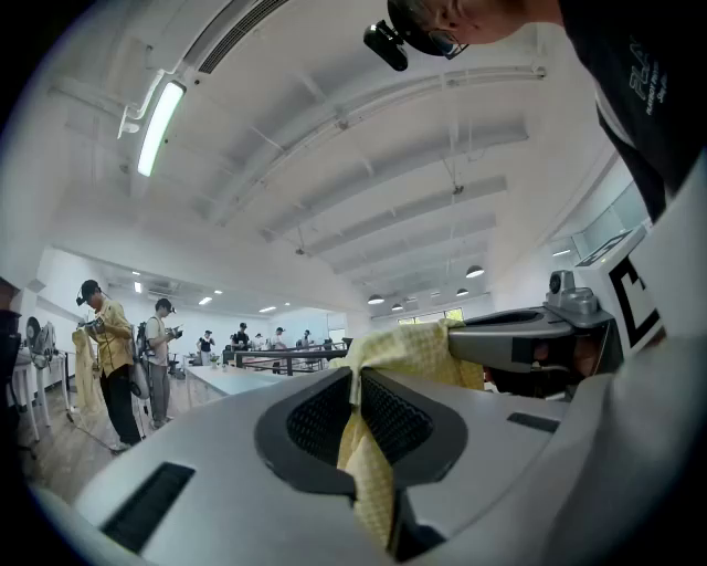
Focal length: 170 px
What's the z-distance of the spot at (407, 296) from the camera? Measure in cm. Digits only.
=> 707.4
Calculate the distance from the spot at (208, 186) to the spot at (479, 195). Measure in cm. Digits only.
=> 530.8
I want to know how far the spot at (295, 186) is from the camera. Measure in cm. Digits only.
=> 263.9
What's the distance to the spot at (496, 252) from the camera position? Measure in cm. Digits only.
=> 487.8
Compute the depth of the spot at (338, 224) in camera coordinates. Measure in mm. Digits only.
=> 3954
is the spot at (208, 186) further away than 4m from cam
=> no
